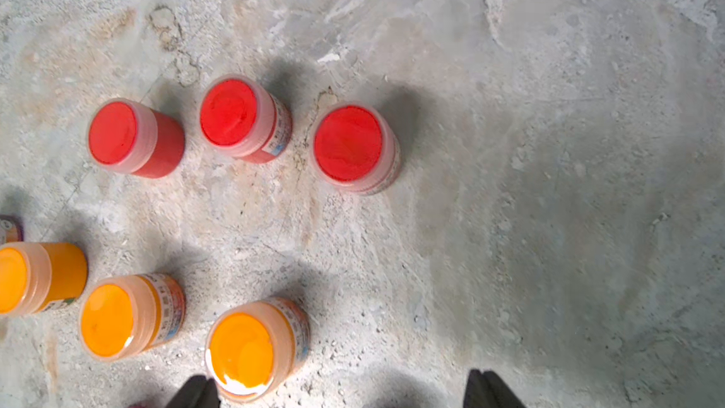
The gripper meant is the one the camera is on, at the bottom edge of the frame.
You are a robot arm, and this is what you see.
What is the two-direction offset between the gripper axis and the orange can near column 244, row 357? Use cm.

3.4 centimeters to the left, 4.9 centimeters down.

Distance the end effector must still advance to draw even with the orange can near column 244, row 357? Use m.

Approximately 0.049 meters.

